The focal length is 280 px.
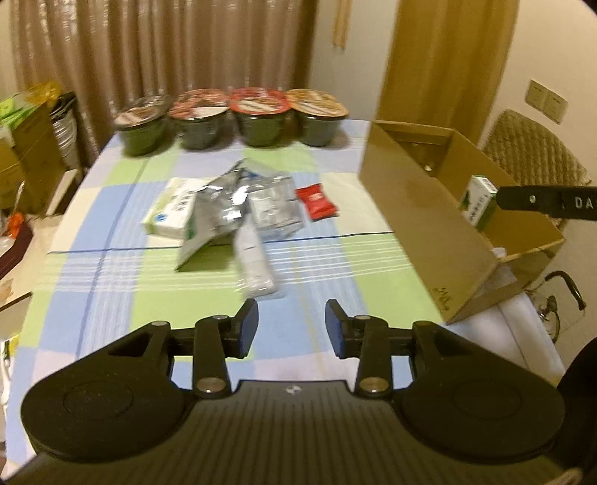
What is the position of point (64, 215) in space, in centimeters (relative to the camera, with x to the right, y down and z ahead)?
(-42.7, -4.7, 38.6)

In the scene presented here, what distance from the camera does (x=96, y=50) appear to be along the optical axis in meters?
0.91

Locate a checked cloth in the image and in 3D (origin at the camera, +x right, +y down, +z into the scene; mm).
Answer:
(112,291), at (-242, 67, 309)

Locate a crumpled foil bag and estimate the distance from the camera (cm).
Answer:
(213,213), 36.9 cm

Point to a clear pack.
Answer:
(274,209)

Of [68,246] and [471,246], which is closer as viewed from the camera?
[471,246]

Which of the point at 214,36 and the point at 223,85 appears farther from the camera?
the point at 223,85

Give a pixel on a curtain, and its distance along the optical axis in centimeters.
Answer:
(168, 49), 105.6 centimeters

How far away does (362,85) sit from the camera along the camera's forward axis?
809 mm

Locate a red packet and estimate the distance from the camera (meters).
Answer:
[317,203], 0.445 meters

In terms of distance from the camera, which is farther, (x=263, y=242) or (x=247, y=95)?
(x=247, y=95)

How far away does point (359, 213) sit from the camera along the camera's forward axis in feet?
1.52

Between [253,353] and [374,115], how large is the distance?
76.3 cm

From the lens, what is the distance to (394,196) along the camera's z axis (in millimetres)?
416

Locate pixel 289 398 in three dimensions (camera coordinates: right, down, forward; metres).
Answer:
(-0.001, 0.037, 0.058)

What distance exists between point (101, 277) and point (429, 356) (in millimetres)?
399

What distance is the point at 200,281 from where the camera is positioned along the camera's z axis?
340 millimetres

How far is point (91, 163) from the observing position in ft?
4.23

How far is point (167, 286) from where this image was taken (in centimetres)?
32.8

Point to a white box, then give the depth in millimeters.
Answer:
(170, 213), 385 millimeters

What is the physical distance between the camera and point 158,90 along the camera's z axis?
1.18m

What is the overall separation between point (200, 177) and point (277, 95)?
28.1cm

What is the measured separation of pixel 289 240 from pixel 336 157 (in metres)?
0.27
